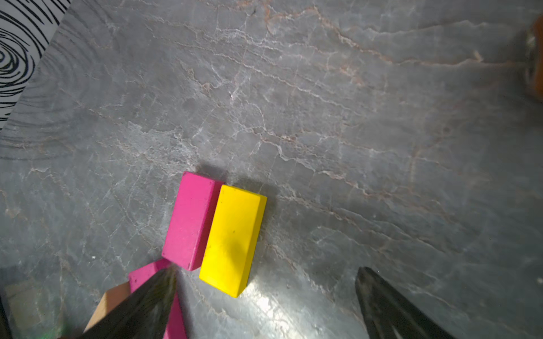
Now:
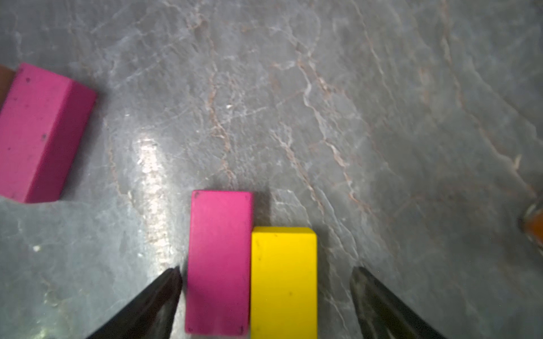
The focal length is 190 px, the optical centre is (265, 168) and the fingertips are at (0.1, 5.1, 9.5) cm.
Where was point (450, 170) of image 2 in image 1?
[426, 110]
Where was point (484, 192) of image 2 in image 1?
[473, 101]
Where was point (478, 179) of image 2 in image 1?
[456, 97]
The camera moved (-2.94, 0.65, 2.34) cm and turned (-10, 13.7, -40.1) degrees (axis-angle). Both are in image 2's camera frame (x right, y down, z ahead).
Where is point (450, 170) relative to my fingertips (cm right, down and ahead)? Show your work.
Same point in image 1: (426, 110)
Lens distortion: small
With the camera's turn undone = (426, 110) rotated by (10, -13.7, 40.1) degrees = (374, 177)
Disparity in x = 374 - 450 = -76 px
Pixels from centre = 374 - 265 = 109 px
Depth = (focal length * move right - pixels from centre * move ahead) / disparity = (190 * (-2.94) - 109 * 2.34) / (-76) = (-558.6 - 255.06) / (-76) = -813.66 / (-76) = 10.7 cm
Right of the camera = (x - centre x) * depth / focal length = (450 - 265) * 10.7 / 190 = 10.4 cm
Down from the camera = (y - centre y) * depth / focal length = (170 - 168) * 10.7 / 190 = 0.1 cm
Offset = (right, down, depth) - fingertips = (10.4, 0.1, 10.7) - (0.1, 5.1, 9.5) = (10.3, -5.0, 1.2) cm
If I closed now, would that point be between the fingertips? no
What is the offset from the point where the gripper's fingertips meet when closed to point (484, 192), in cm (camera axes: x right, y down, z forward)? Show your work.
Same point in image 1: (473, 101)
Lens distortion: small
With the camera's turn undone = (473, 101) rotated by (10, -13.7, 40.1) degrees = (401, 194)
Disparity in x = 401 - 484 = -83 px
Pixels from centre = 401 - 265 = 136 px
Depth = (focal length * move right - pixels from centre * move ahead) / disparity = (190 * (-2.94) - 136 * 2.34) / (-83) = (-558.6 - 318.24) / (-83) = -876.84 / (-83) = 10.6 cm
Right of the camera = (x - centre x) * depth / focal length = (484 - 265) * 10.6 / 190 = 12.2 cm
Down from the camera = (y - centre y) * depth / focal length = (192 - 168) * 10.6 / 190 = 1.3 cm
Offset = (right, down, depth) - fingertips = (12.2, 1.3, 10.6) - (0.1, 5.1, 9.5) = (12.1, -3.8, 1.1) cm
If I closed now, would that point be between the fingertips? no
